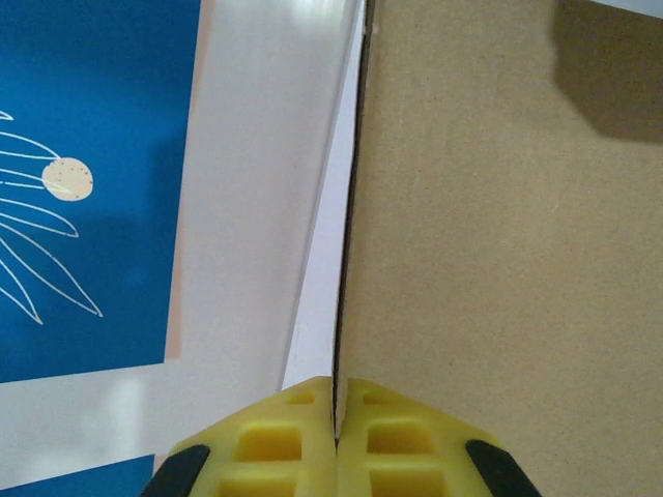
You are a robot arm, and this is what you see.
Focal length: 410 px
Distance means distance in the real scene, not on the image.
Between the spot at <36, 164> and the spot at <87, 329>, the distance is 15.6 centimeters.
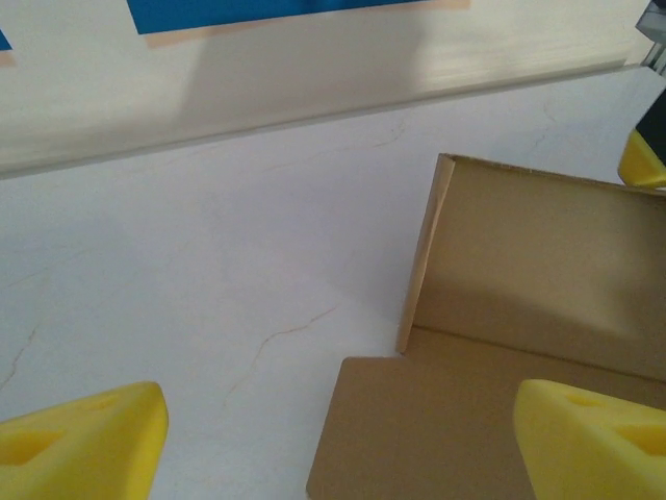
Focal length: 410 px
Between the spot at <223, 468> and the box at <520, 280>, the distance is 26.9 centimeters.
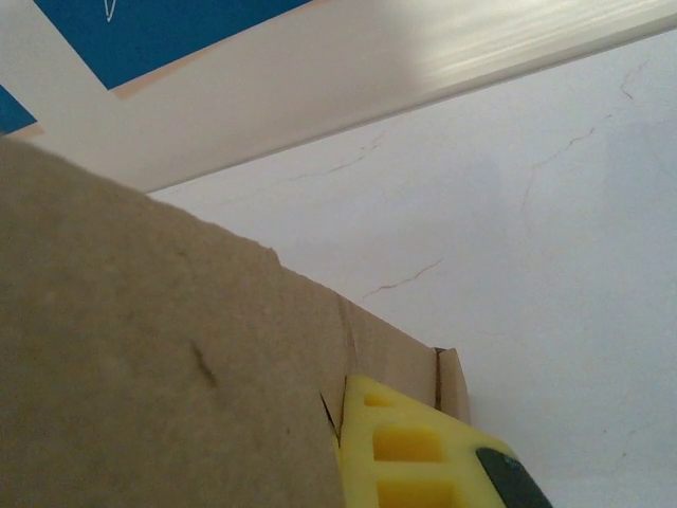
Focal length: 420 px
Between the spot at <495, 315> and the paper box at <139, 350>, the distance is 24.3 centimeters.
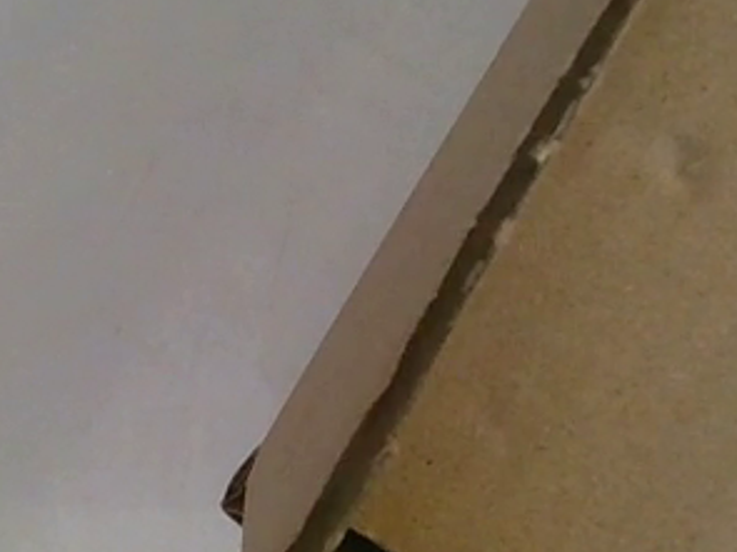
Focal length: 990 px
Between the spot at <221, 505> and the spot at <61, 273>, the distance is 8.1 centimeters.
